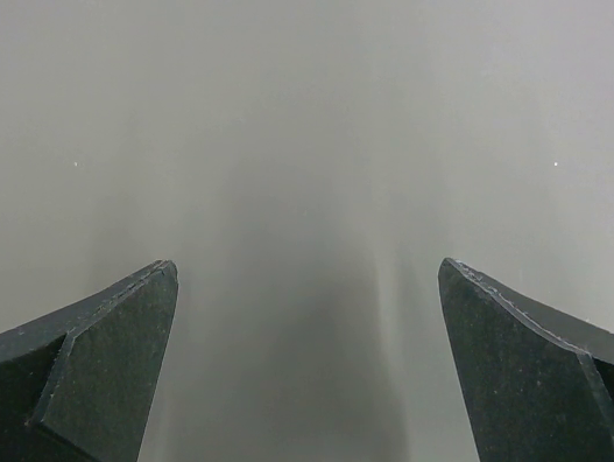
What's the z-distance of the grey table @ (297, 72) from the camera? ~9.1 in
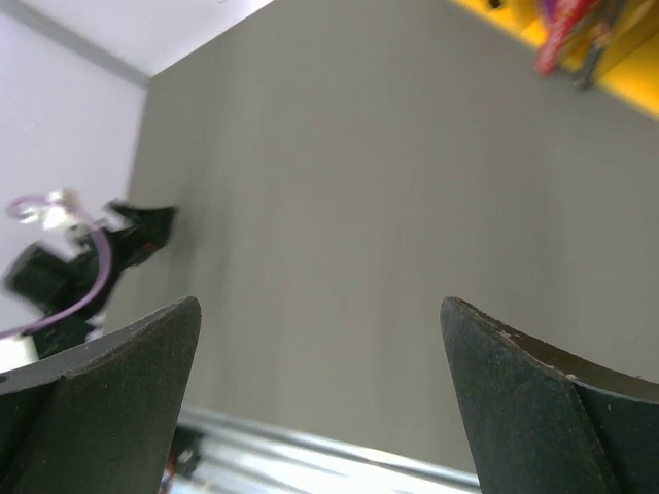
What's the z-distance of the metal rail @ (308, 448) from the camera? ~18.3 in
